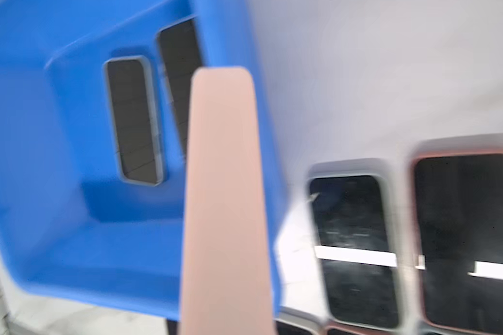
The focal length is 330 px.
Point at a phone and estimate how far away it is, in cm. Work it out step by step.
Pixel: (465, 185)
Endpoints: (464, 154), (468, 330)
Apparent span = √((468 - 464)² + (330 - 154)²) = 176 px
Physical span ≈ 14.5 cm
Depth = focal length · physical span / apparent span = 330 · 14.5 / 176 = 27.2 cm
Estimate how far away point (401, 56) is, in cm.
25.9
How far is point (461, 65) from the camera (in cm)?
24.2
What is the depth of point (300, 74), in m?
0.304
